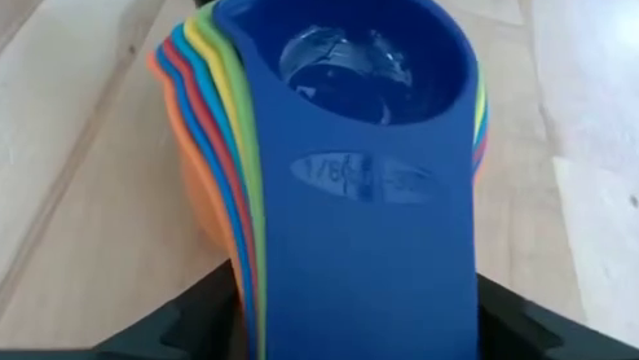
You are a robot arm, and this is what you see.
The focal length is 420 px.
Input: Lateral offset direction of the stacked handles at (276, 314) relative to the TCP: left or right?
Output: Left
